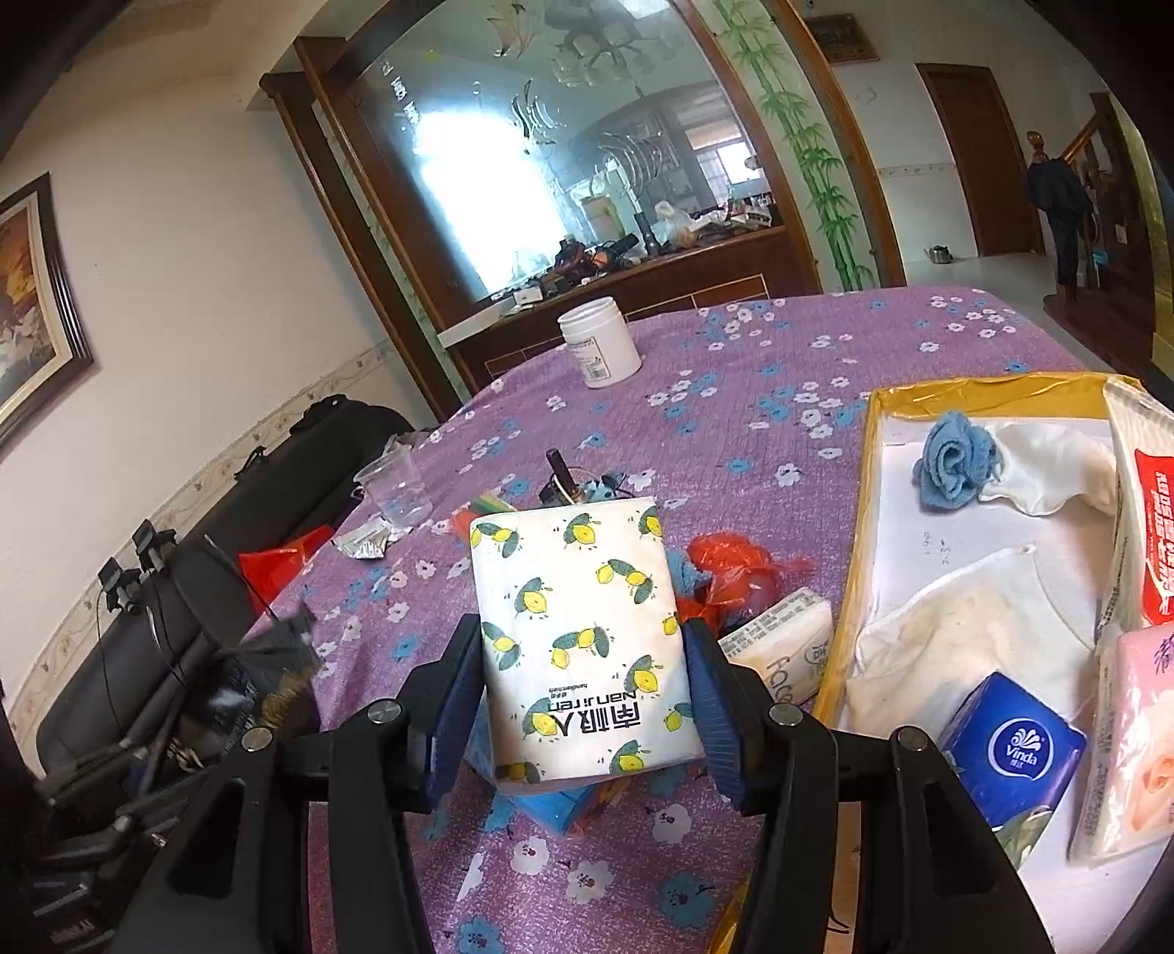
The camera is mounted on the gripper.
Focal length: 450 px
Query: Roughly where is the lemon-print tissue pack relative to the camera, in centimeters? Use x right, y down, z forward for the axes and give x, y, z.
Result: (0.0, 3.0, 10.7)
